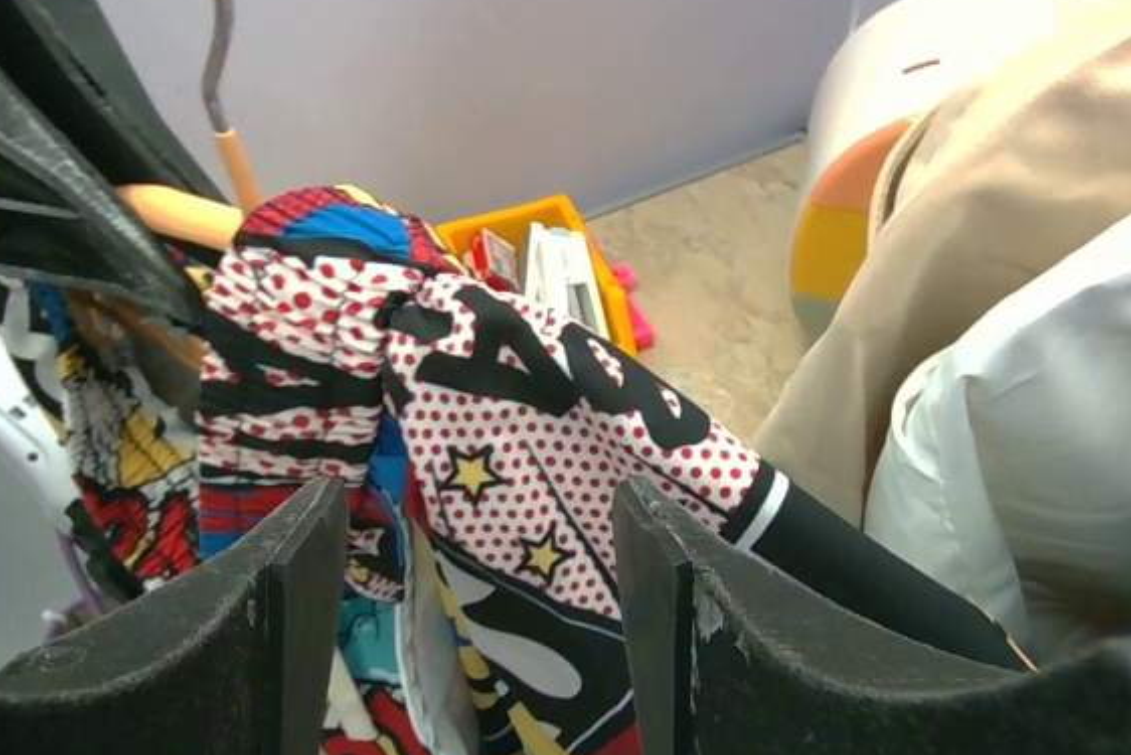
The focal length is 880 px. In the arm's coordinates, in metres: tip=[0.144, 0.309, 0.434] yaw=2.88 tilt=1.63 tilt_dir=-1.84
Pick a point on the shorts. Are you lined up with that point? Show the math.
Shorts: at (506, 427)
Going straight down, the gripper lands at: (495, 570)
Offset right in the image ≈ 0.005 m
Offset up in the image ≈ 0.014 m
Image right, in the arm's axes = (cos(yaw), sin(yaw)) = (cos(2.88), sin(2.88)) = (-0.966, 0.259)
Image up, in the arm's axes = (-sin(yaw), cos(yaw)) = (-0.259, -0.966)
Move = offset right × image right + offset up × image up = 0.005 × (-0.966, 0.259) + 0.014 × (-0.259, -0.966) = (-0.008, -0.012) m
Target = tip + move = (0.144, 0.309) + (-0.008, -0.012) = (0.136, 0.297) m
Distance to move = √((-0.008)² + (-0.012)²) = 0.014 m
Lined up (within 0.02 m)? 0.014 < 0.02, so yes
